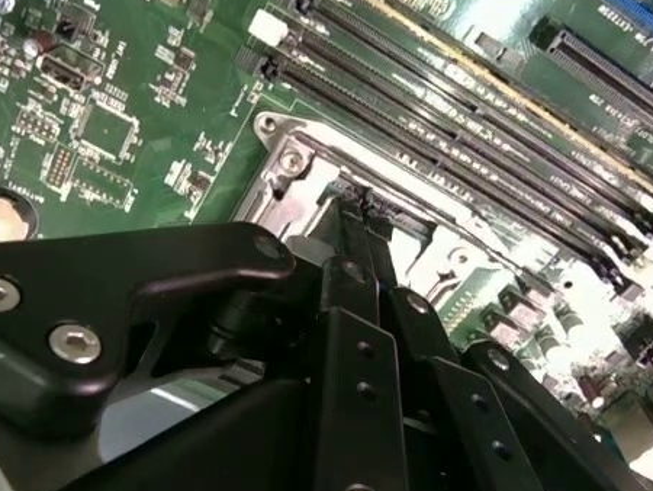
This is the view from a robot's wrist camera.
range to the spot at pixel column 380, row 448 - 3 inches
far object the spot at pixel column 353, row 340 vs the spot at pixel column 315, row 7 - the spot at pixel column 315, row 7
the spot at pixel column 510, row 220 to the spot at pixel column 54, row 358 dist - 7 inches
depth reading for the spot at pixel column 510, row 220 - 8 inches
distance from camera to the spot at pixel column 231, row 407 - 3 inches
